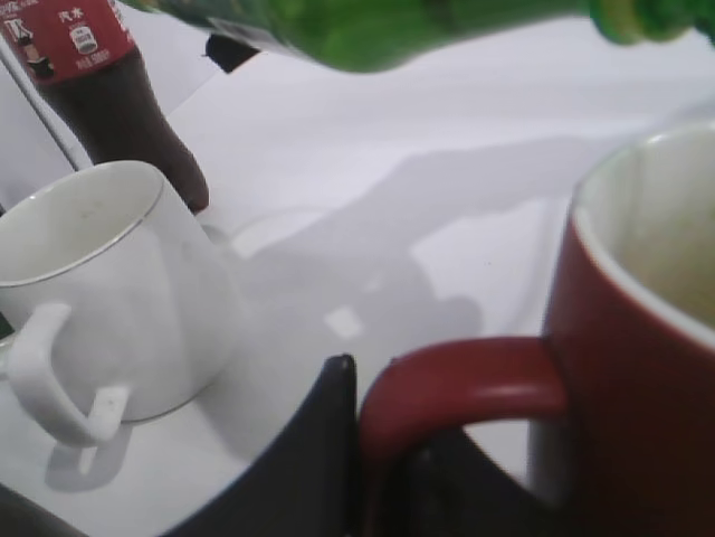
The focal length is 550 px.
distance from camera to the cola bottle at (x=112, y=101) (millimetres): 311
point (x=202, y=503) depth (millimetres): 212
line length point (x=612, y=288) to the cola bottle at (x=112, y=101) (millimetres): 311
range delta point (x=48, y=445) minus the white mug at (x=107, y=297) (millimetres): 40
